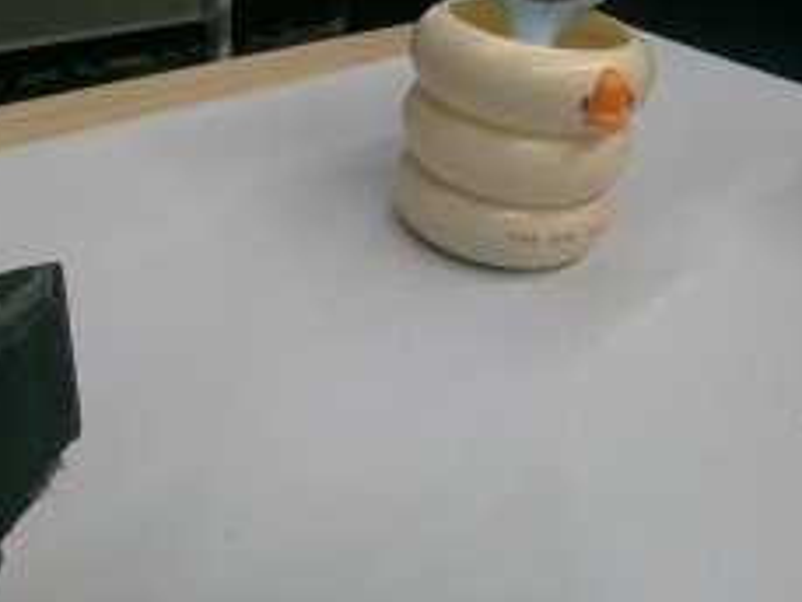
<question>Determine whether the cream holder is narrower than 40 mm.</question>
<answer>nope</answer>
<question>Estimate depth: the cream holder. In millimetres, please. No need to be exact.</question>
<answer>approximately 291 mm</answer>
